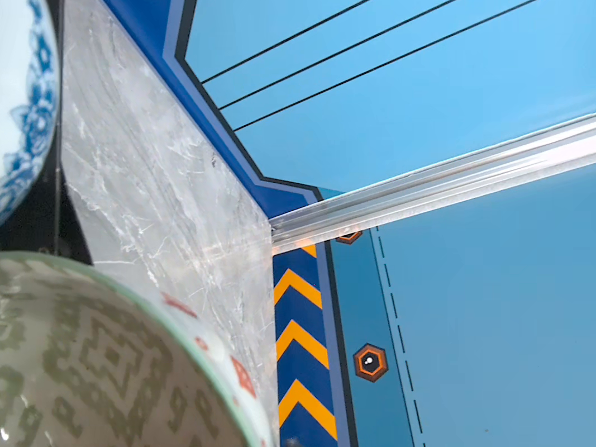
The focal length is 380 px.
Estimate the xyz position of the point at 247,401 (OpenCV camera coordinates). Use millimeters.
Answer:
(-11, 34, 74)

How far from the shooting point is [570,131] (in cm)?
51.9

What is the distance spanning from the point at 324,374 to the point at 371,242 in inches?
7.75

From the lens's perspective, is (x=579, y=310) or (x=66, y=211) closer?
(x=66, y=211)

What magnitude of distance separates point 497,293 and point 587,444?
6.46 inches

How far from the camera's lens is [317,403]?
488 millimetres

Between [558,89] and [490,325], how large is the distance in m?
0.277

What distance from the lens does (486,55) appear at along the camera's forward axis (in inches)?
17.32

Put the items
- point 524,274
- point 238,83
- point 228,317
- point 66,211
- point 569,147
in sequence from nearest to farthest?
point 66,211
point 228,317
point 238,83
point 524,274
point 569,147

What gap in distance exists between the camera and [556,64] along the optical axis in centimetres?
45.6

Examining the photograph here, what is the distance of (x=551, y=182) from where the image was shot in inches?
20.82

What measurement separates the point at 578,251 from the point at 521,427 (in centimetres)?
21.0

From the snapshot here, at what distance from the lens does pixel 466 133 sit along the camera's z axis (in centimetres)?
52.3

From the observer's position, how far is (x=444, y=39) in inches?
16.59

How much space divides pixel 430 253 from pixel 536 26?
0.874ft

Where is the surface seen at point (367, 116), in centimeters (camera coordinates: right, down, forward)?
(8.5, -12.4, 48.9)

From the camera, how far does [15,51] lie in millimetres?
84

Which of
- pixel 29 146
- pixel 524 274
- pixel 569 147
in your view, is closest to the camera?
pixel 29 146

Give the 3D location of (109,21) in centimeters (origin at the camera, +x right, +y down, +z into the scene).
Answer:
(-16.0, -15.8, 31.8)

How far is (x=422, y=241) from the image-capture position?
0.552 m

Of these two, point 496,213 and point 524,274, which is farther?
point 496,213

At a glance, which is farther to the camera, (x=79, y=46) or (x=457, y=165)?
(x=457, y=165)

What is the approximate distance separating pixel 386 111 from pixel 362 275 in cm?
21.5
